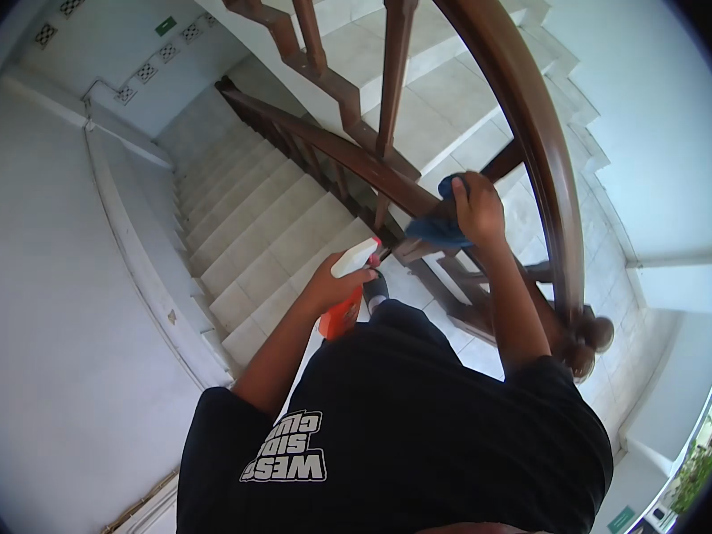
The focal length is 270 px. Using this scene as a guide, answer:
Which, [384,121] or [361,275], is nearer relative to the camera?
[361,275]

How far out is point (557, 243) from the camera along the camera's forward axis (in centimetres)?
41.3

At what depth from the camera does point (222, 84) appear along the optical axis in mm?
2111

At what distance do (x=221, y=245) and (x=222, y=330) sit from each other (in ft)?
2.340

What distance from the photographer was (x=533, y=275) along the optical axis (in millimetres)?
562

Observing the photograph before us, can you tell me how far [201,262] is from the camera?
200.6cm

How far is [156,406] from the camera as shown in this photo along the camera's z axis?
3.224 ft

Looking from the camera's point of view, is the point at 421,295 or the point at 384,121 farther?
the point at 421,295

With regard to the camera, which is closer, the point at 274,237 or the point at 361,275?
the point at 361,275

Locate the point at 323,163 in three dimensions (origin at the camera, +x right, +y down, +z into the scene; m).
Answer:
(-0.213, -0.699, 1.745)

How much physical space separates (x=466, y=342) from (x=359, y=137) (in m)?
1.136

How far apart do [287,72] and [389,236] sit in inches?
41.17

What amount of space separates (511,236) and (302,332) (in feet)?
3.850

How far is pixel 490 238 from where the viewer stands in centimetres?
39.5

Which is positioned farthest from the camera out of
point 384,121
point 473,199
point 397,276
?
point 397,276

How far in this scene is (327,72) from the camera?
2.284 feet

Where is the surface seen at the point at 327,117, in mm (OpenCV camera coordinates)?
(-97, -542, 887)

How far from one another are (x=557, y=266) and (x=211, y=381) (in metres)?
1.664

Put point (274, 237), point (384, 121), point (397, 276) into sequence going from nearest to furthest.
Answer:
point (384, 121), point (397, 276), point (274, 237)

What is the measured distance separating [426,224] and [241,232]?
5.805ft

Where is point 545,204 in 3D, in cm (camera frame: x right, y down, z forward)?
(32.4, -10.7, 37.7)

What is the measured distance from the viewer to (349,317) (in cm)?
52.4

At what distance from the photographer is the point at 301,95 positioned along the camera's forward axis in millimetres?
884
